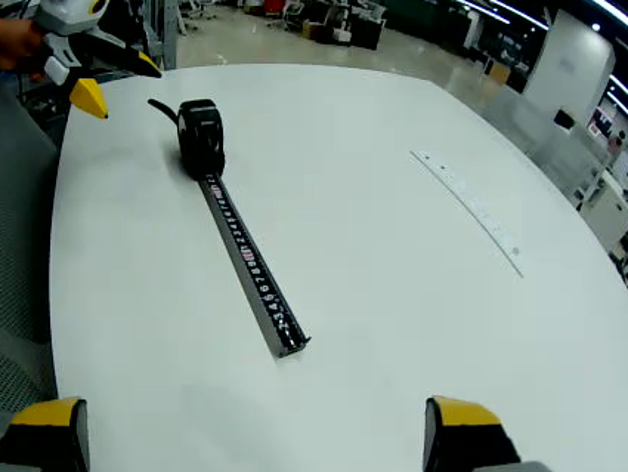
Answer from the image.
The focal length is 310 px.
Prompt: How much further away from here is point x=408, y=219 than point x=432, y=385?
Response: 152mm

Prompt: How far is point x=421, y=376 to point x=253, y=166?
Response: 323mm

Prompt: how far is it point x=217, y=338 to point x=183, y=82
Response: 562mm

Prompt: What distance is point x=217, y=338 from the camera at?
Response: 241mm

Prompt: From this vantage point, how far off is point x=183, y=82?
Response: 566mm

